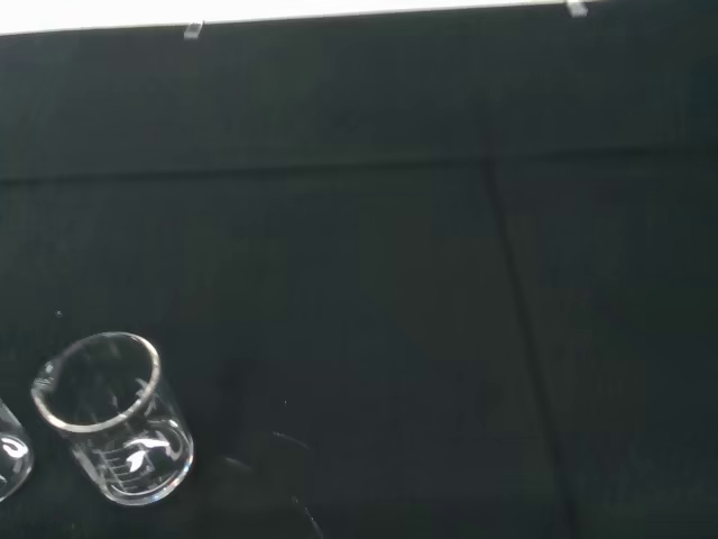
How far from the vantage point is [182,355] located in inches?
20.39

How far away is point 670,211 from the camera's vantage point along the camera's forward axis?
0.600m

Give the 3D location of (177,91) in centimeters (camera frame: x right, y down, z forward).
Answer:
(-20.9, -20.4, 78.5)

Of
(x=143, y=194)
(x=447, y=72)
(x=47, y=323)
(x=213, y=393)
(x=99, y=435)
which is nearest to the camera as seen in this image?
(x=99, y=435)

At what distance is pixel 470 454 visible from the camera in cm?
44.9

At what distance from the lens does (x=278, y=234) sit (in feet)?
1.992

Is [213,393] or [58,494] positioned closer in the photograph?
[58,494]

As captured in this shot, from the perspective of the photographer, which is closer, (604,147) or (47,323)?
(47,323)

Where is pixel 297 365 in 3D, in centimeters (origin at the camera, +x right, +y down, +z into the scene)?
(-4.7, 7.0, 50.5)

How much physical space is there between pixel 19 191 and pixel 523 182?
483 millimetres

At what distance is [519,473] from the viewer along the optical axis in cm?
43.8

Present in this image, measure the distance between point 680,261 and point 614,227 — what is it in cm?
6.0

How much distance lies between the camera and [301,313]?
54.1 cm

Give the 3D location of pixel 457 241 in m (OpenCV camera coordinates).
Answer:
(0.082, -0.025, 0.588)

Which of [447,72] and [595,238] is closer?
[595,238]

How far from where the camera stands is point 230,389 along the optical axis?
0.494 m

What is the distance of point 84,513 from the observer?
1.426 ft

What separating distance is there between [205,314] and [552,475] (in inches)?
11.18

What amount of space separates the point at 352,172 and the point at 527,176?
0.166 meters

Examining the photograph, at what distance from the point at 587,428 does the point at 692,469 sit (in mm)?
66

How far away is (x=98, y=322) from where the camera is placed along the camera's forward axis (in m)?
0.547

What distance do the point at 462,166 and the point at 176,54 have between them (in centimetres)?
40.8

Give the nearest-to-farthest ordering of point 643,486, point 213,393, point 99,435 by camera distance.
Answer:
point 99,435 → point 643,486 → point 213,393
